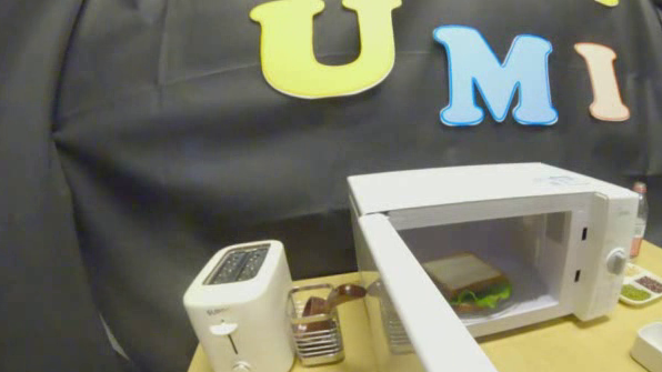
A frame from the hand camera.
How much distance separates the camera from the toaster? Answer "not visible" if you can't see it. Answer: The depth is 434mm.
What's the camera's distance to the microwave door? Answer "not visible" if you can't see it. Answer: Estimated at 152mm.
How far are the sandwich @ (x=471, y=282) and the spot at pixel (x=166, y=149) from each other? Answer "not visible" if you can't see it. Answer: It comes to 697mm.
